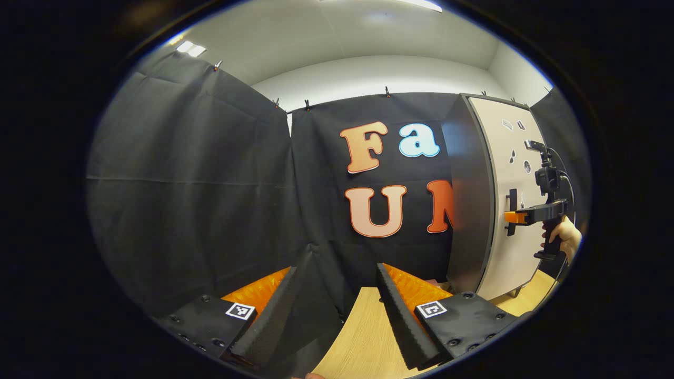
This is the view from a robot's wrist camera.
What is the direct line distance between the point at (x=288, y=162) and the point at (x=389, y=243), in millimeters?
Straight line: 765 mm.
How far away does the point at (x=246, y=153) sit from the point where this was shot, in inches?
24.8 in from the camera.
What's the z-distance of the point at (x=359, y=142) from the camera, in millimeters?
About 932 mm.
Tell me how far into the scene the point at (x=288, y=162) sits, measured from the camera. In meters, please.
Roughly 0.926 m.
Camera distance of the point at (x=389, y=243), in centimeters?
It's roughly 83.7 cm from the lens.
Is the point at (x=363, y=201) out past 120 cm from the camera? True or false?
false
